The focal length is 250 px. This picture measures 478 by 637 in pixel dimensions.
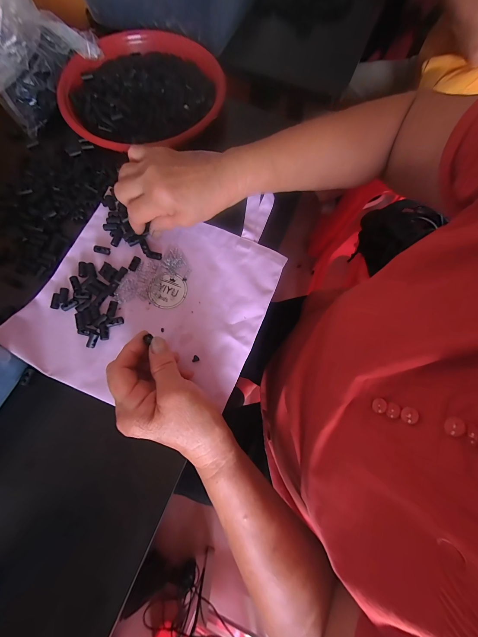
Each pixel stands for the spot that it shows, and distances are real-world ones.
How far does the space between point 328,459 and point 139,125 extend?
458mm

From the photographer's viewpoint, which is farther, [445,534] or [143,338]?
[143,338]

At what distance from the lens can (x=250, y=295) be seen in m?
0.30

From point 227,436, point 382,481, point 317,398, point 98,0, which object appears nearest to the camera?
point 382,481

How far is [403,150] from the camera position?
278 millimetres

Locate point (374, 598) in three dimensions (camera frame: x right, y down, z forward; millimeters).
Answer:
(86, 178, 157)

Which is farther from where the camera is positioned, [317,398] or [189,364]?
[189,364]

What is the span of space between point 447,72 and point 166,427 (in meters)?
0.90

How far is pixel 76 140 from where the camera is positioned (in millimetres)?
357

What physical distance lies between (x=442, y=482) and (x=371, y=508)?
5.2 cm

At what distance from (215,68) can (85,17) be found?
0.939 feet

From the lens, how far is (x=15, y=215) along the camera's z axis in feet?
1.04

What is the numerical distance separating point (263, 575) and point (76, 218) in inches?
17.55

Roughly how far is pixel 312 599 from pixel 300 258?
1.04 metres

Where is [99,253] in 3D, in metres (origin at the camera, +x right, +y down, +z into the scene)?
(-0.178, -0.083, 0.315)

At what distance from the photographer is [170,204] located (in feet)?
0.82

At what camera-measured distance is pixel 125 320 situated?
29.6 centimetres

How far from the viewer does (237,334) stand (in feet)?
0.96

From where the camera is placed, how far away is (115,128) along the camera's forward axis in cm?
35.4

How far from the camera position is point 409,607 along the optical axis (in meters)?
0.14

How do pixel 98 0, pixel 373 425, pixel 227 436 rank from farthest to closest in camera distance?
pixel 98 0, pixel 227 436, pixel 373 425

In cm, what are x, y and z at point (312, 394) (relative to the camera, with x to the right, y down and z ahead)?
(7.8, 8.0, 25.9)

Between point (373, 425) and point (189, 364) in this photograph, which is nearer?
point (373, 425)
